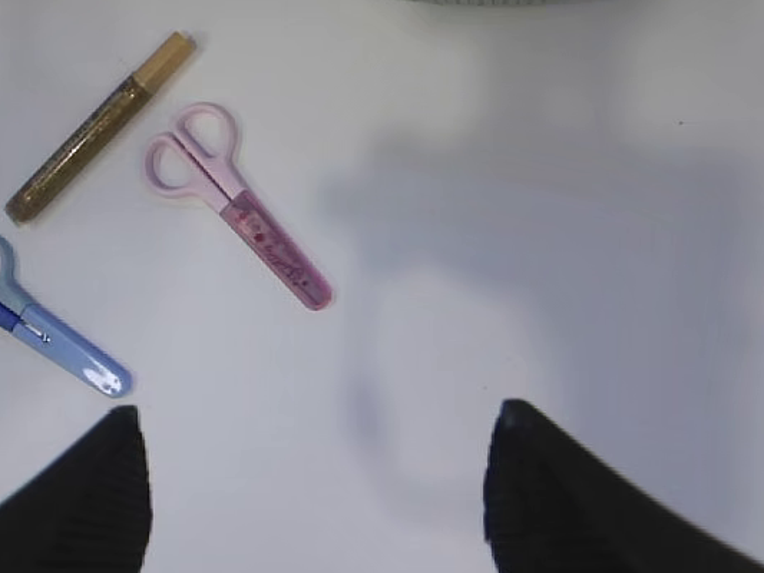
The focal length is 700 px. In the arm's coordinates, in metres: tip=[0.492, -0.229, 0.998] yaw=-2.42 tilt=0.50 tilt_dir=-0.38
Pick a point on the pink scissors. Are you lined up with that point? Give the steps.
Pink scissors: pixel (238, 202)
Spot straight below the gripper: (411, 336)
Gap right in the image ~ -0.084 m
Gap up in the image ~ 0.065 m
Image right, in the arm's axes = (cos(yaw), sin(yaw)) = (cos(-2.42), sin(-2.42)) = (-0.751, -0.661)
Image up, in the arm's axes = (-sin(yaw), cos(yaw)) = (0.661, -0.751)
Move = gap right * image right + gap up * image up = -0.084 * (-0.751, -0.661) + 0.065 * (0.661, -0.751) = (0.106, 0.007) m
New position = tip + move = (0.492, -0.229) + (0.106, 0.007) = (0.598, -0.222) m
Length of the move = sqrt(0.106**2 + 0.007**2) = 0.106 m
Lined up (within 0.02 m)? 0.106 >= 0.02, so no
